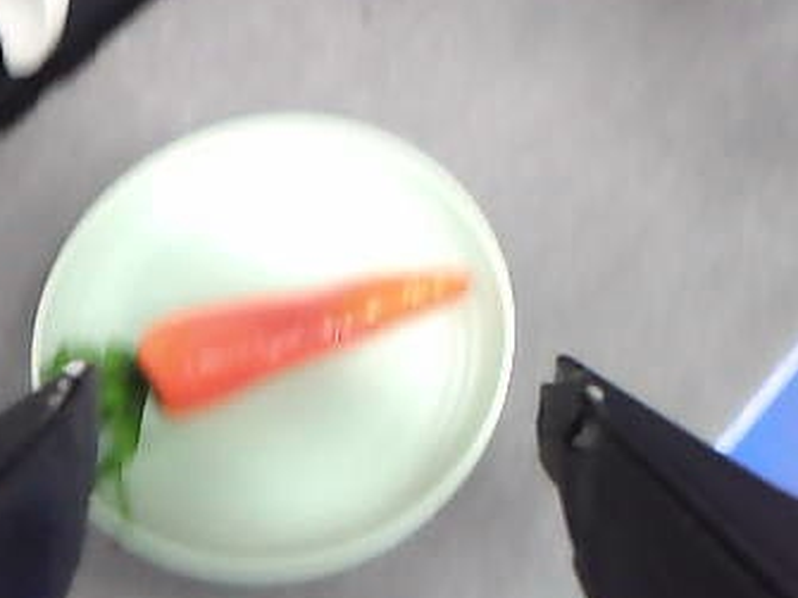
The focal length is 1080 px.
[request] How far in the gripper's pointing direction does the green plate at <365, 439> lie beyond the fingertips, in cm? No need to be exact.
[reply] 27
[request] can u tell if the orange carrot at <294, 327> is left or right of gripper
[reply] left
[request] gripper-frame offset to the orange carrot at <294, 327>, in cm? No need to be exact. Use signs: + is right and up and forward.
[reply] [-1, -15, 29]
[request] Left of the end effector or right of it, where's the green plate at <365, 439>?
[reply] right
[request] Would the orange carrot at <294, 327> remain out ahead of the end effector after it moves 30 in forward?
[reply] no
